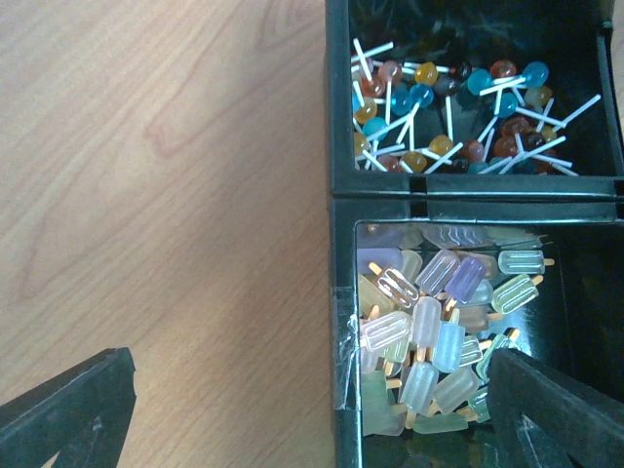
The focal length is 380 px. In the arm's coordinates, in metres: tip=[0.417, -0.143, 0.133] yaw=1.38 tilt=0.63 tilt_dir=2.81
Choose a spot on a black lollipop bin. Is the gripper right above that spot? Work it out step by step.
Black lollipop bin: pixel (564, 34)
Going straight down, the gripper lands at: (290, 337)
Error right in the picture ≈ 0.157 m
Error up in the picture ≈ 0.174 m
Picture right, in the arm's axes = (cos(yaw), sin(yaw)) = (cos(1.38), sin(1.38)) = (0.190, 0.982)
Picture up, in the arm's axes = (-sin(yaw), cos(yaw)) = (-0.982, 0.190)
Move = error right · picture right + error up · picture up = 0.157 · (0.190, 0.982) + 0.174 · (-0.982, 0.190) = (-0.141, 0.187) m
Goal = tip + move = (0.417, -0.143) + (-0.141, 0.187) = (0.276, 0.044) m
Length of the move = √((-0.141)² + 0.187²) = 0.234 m
Lined up (within 0.02 m)? 0.234 ≥ 0.02, so no
